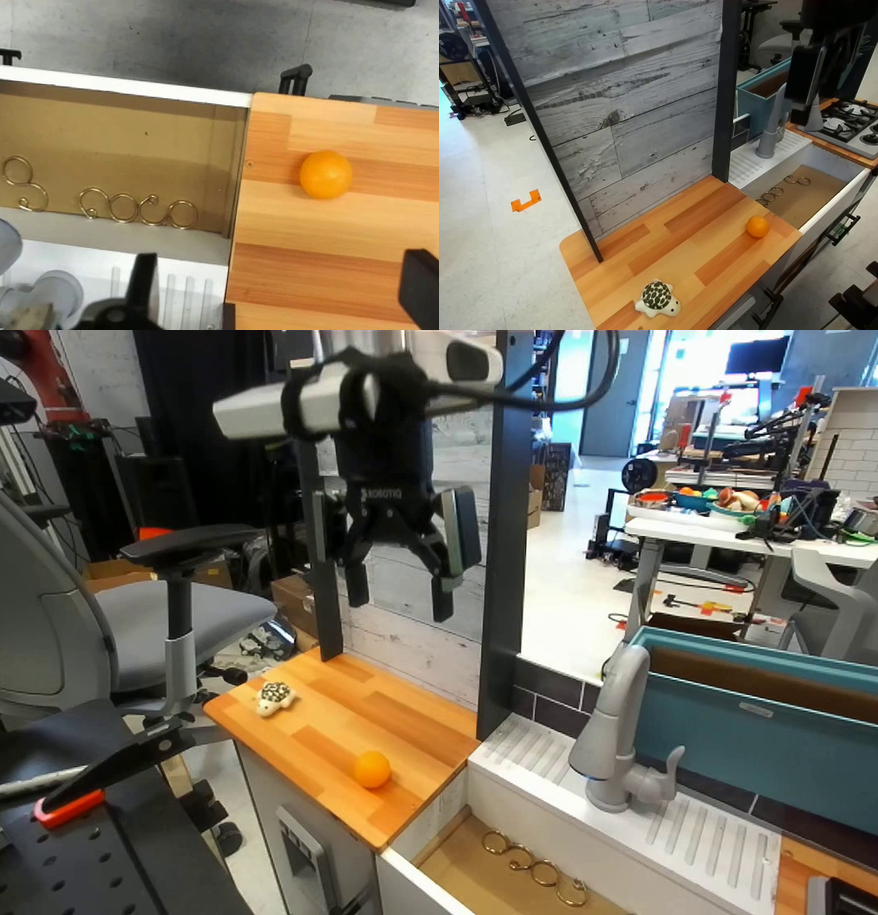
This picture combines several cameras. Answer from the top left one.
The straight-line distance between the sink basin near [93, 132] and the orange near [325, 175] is 0.263 m.
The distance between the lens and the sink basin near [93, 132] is 0.505 m.
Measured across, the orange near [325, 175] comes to 0.050 m.
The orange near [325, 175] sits 0.411 m from the camera.
